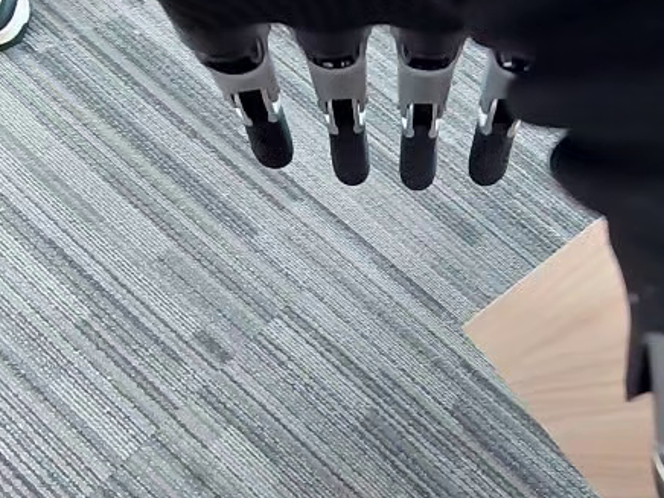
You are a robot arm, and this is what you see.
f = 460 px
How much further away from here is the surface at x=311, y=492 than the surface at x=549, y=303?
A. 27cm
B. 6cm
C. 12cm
C

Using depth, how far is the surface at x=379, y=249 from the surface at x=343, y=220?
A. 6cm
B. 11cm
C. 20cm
A

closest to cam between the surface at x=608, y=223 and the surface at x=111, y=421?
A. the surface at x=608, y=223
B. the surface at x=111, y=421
A

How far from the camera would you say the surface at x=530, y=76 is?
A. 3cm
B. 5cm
B

